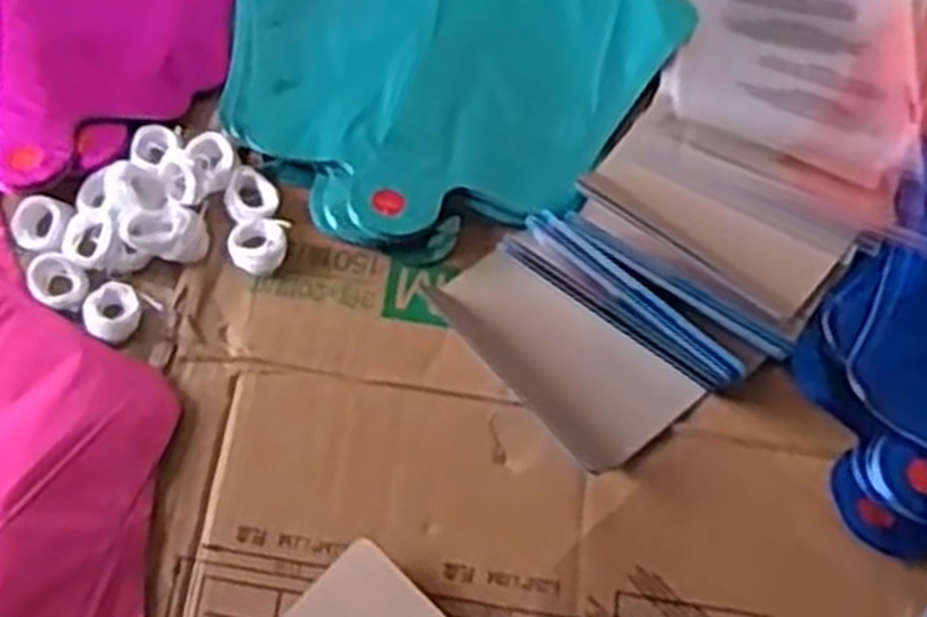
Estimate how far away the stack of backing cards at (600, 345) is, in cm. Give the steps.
Endpoints: (563, 449), (833, 232)
Actual size ~ 15.9 cm
Size in the image = sqrt((833 - 563)**2 + (449 - 232)**2) = 346 px
Focal length ~ 1130 px
Distance from the camera = focal length * actual size / size in the image = 1130 * 15.9 / 346 = 51.9 cm
